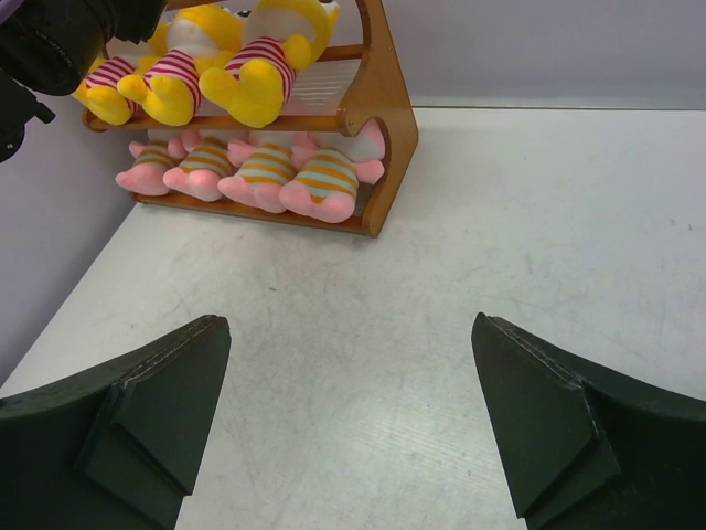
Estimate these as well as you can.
distance from camera to the point at <29, 27>	10.7 inches.
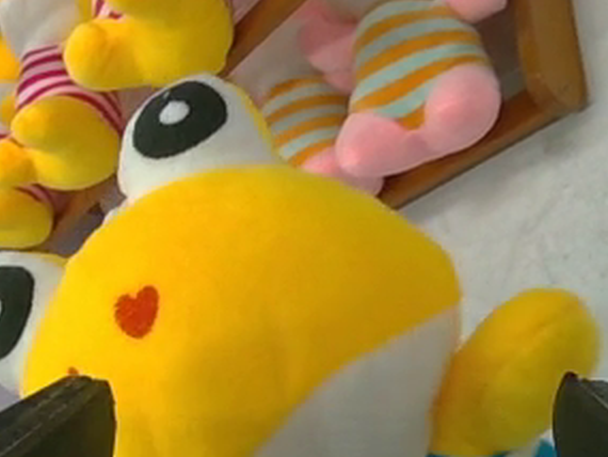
distance from camera to the point at <45, 426>	4.6 inches.
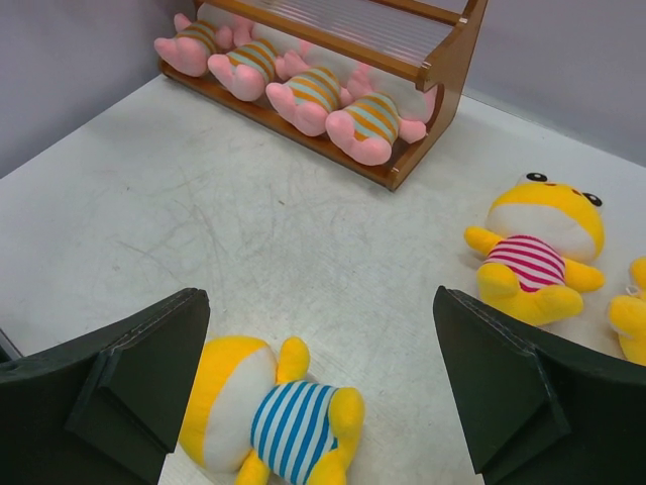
distance from camera to the point at <190, 196>	22.4 inches.
